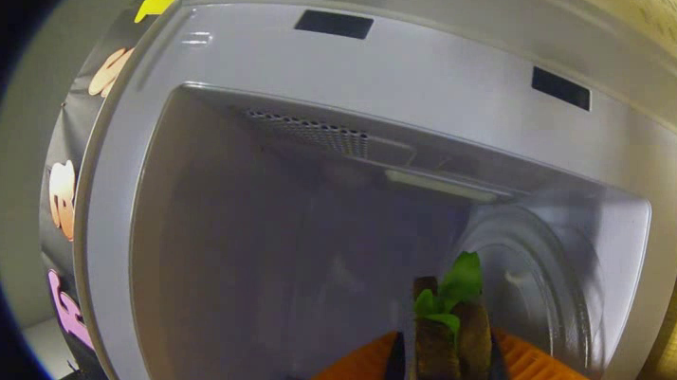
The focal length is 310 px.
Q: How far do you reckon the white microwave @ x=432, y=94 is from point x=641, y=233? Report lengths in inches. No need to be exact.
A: I'd say 4 in.
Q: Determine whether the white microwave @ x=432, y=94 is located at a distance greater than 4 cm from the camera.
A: yes
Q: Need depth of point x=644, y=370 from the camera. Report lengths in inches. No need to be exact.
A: I'd estimate 3 in.
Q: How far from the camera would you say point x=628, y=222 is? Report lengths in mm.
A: 81 mm.
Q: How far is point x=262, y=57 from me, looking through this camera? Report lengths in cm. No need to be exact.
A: Around 9 cm.
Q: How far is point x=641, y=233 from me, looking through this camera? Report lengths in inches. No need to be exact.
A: 3 in, roughly.
